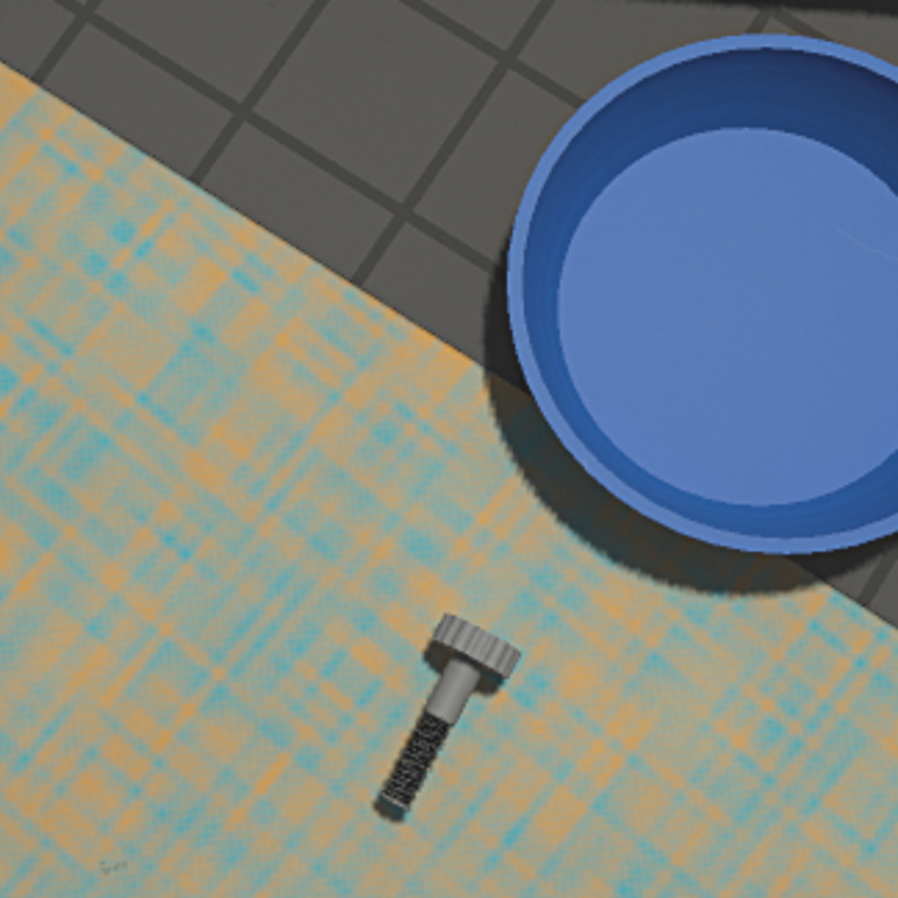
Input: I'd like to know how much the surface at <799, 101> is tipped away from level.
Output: 61°.
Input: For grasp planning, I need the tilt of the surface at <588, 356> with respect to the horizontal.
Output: 0°.
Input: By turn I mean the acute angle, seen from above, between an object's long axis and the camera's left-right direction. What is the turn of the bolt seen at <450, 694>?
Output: 62°.
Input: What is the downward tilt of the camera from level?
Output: 79°.
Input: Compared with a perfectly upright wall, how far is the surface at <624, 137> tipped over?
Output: 28°.
